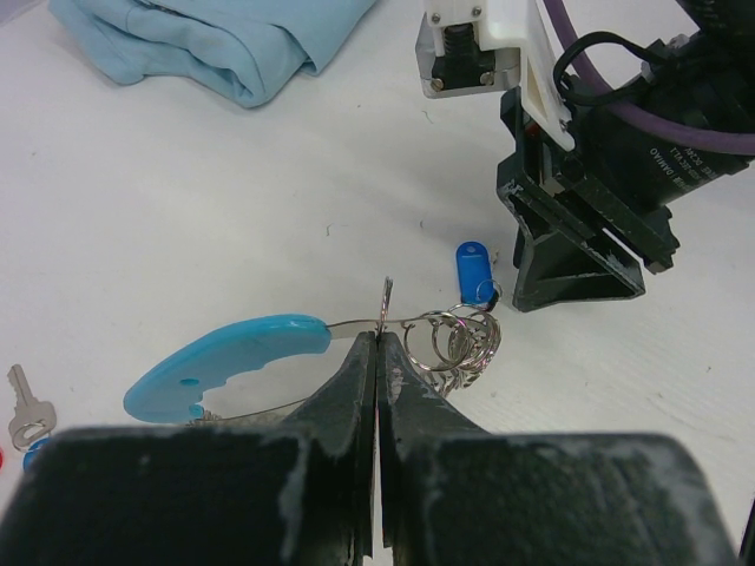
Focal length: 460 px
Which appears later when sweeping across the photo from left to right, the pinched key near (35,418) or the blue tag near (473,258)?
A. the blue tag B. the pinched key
A.
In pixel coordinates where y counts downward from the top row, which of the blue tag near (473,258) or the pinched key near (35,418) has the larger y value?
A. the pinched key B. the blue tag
A.
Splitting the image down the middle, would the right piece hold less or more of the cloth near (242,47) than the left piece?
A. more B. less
B.
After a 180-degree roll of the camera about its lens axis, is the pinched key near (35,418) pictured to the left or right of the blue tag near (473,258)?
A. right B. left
A.
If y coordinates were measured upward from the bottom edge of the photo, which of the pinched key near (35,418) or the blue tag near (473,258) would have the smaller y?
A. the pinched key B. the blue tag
A.
